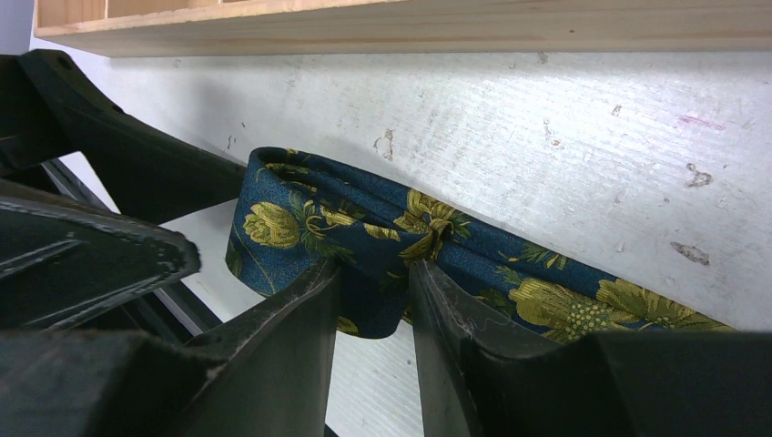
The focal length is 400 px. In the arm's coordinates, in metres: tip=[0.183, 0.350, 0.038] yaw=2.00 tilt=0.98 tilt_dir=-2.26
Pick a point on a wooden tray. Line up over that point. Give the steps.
Wooden tray: at (114, 27)
Going straight down, the gripper lands at: (375, 266)
Gap right in the picture ≈ -0.165 m
Gap up in the picture ≈ 0.123 m
Picture right, in the arm's axes = (cos(yaw), sin(yaw)) = (cos(2.00), sin(2.00)) = (-0.416, 0.909)
Picture up, in the arm's axes = (-sin(yaw), cos(yaw)) = (-0.909, -0.416)
Move = gap right × picture right + gap up × picture up = -0.165 × (-0.416, 0.909) + 0.123 × (-0.909, -0.416) = (-0.043, -0.201) m
Target = tip + move = (0.183, 0.350) + (-0.043, -0.201) = (0.140, 0.149) m
Distance to move = √((-0.043)² + (-0.201)²) = 0.206 m
Lined up before moving (within 0.02 m)? 0.206 ≥ 0.02, so no
